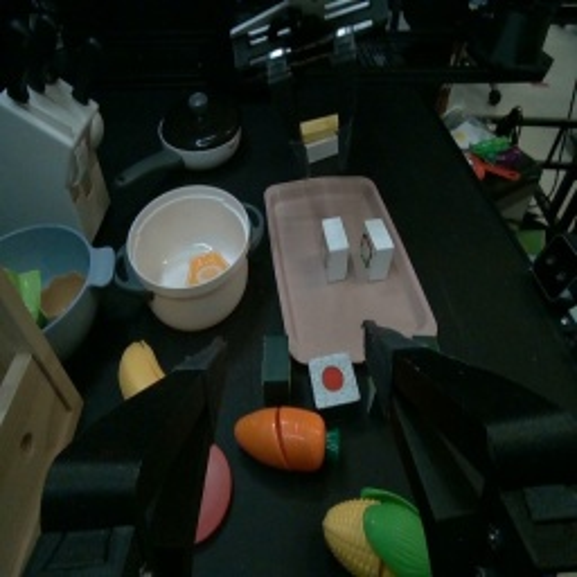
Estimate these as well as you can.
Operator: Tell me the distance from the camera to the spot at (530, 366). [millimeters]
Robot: 330mm.
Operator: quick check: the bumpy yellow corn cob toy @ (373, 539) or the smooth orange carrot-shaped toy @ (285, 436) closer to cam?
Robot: The bumpy yellow corn cob toy.
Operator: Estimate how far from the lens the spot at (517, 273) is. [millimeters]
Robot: 394mm.
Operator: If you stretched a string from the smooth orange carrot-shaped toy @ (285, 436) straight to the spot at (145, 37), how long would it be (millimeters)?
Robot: 716mm.
